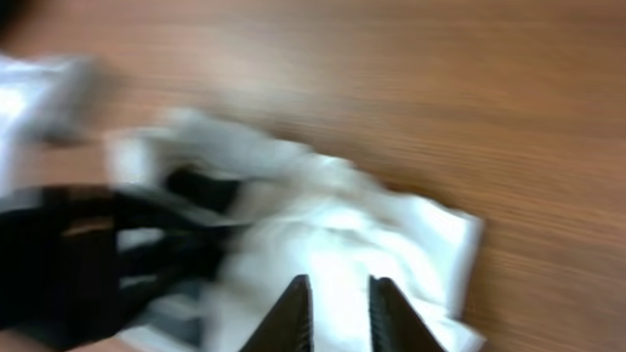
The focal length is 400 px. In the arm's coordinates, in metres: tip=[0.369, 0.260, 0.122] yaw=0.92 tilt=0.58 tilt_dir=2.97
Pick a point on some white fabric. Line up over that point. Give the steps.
White fabric: pixel (341, 231)
Going straight down, the gripper lands at: (419, 230)
Offset right in the image ≈ -0.047 m
Offset up in the image ≈ -0.002 m
Image right, in the arm's axes = (cos(yaw), sin(yaw)) = (cos(0.92), sin(0.92)) = (0.606, 0.796)
Image up, in the arm's axes = (-sin(yaw), cos(yaw)) = (-0.796, 0.606)
Move = offset right × image right + offset up × image up = -0.047 × (0.606, 0.796) + (-0.002) × (-0.796, 0.606) = (-0.027, -0.039) m
Goal = tip + move = (0.369, 0.260) + (-0.027, -0.039) = (0.342, 0.221) m
Distance to move = √((-0.027)² + (-0.039)²) = 0.047 m
Lined up already (within 0.02 m)? 0.047 ≥ 0.02, so no
